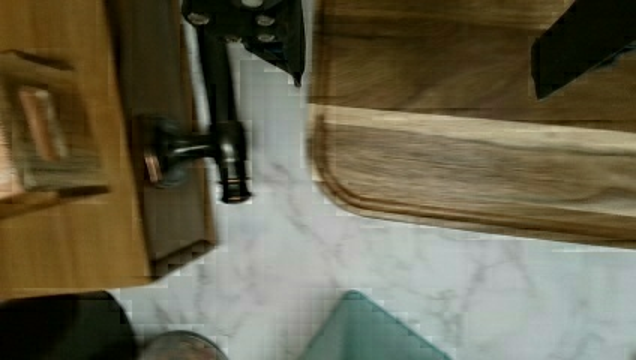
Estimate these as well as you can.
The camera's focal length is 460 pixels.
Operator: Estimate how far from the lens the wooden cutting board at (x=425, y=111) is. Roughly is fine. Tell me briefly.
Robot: Maybe 37cm.
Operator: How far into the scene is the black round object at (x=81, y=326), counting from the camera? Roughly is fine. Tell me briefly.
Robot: About 38cm from the camera.
